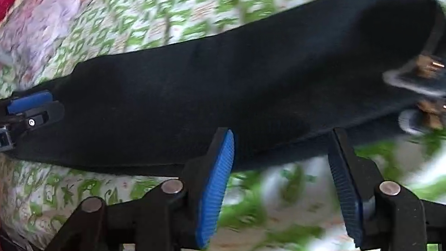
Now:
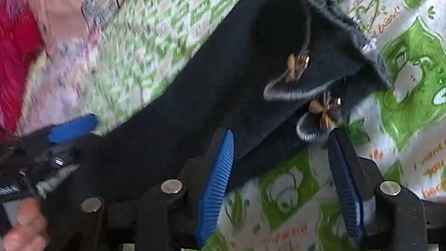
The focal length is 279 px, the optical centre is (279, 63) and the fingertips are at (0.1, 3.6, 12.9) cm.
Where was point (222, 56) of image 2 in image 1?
[317, 27]
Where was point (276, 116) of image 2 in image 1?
[392, 102]
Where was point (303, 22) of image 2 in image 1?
[428, 31]
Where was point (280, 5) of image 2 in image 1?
[406, 7]
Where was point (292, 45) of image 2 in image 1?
[409, 47]
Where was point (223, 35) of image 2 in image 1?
[324, 8]
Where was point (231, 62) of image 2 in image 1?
[329, 37]
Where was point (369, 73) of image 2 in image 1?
out of view
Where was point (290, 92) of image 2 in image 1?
[416, 86]
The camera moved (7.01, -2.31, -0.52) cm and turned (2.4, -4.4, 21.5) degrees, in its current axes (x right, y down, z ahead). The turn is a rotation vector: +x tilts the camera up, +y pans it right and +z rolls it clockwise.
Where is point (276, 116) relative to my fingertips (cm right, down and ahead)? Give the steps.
Same point in image 1: (392, 102)
Lens distortion: small
Without the rotation = (392, 102) rotated by (-2.4, 4.4, -21.5) degrees = (427, 65)
Shift in x = 427 − 276 = 151 px
Pixels from centre = 427 − 279 = 148 px
Depth = (focal length × move right − pixels from centre × move ahead) / shift = (279 × 7.01 − 148 × (-0.52)) / 151 = (1955.79 − (-76.96)) / 151 = 2032.75 / 151 = 13.5 cm
Right of the camera = (x − centre x) × depth / focal length = (276 − 279) × 13.5 / 279 = -0.1 cm
Down from the camera = (y − centre y) × depth / focal length = (116 − 63) × 13.5 / 279 = 2.6 cm
Offset = (right, down, depth) − fingertips = (-0.1, 2.6, 13.5) − (0.1, 3.6, 12.9) = (-0.2, -1.0, 0.6) cm
Between the fingers? maybe
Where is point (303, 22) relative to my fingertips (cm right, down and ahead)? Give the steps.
Same point in image 1: (428, 31)
Lens distortion: too large to triangulate
Depth by eye ≈ 13.3 cm
Right of the camera = (x − centre x) × depth / focal length = (303 − 279) × 13.3 / 279 = 1.1 cm
Down from the camera = (y − centre y) × depth / focal length = (22 − 63) × 13.3 / 279 = -2.0 cm
Offset = (right, down, depth) − fingertips = (1.1, -2.0, 13.3) − (0.1, 3.6, 12.9) = (1.0, -5.6, 0.4) cm
Between the fingers? no
